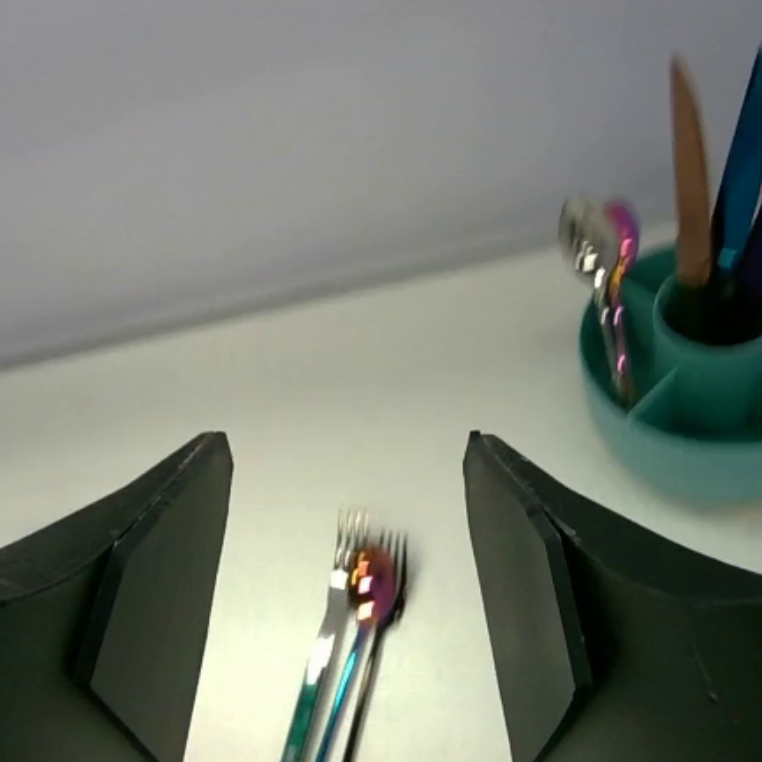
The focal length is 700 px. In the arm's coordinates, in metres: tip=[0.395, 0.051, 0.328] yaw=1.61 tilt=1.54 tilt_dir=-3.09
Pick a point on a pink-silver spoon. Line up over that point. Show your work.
Pink-silver spoon: at (622, 238)
Where the gripper would land: (541, 730)
Offset right in the image: about 0.102 m
Offset up in the image: about 0.232 m
Image right, in the arm's axes = (cos(yaw), sin(yaw)) = (cos(1.61), sin(1.61)) = (-0.039, 0.999)
Image up, in the arm's axes = (-sin(yaw), cos(yaw)) = (-0.999, -0.039)
Move = offset right * image right + offset up * image up = 0.102 * (-0.039, 0.999) + 0.232 * (-0.999, -0.039) = (-0.236, 0.093) m
Target = tip + move = (0.395, 0.051) + (-0.236, 0.093) = (0.159, 0.144) m
Distance to move = sqrt((-0.236)^2 + 0.093^2) = 0.254 m
Lined up before the move (within 0.02 m)? 0.254 >= 0.02, so no
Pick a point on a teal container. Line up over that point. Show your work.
Teal container: at (729, 393)
Where the gripper would land: (541, 730)
Offset right in the image: about 0.136 m
Offset up in the image: about 0.142 m
Image right, in the arm's axes = (cos(yaw), sin(yaw)) = (cos(1.61), sin(1.61)) = (-0.039, 0.999)
Image up, in the arm's axes = (-sin(yaw), cos(yaw)) = (-0.999, -0.039)
Move = offset right * image right + offset up * image up = 0.136 * (-0.039, 0.999) + 0.142 * (-0.999, -0.039) = (-0.147, 0.130) m
Target = tip + move = (0.395, 0.051) + (-0.147, 0.130) = (0.248, 0.181) m
Distance to move = sqrt((-0.147)^2 + 0.130^2) = 0.196 m
Lined up before the move (within 0.02 m)? 0.196 >= 0.02, so no
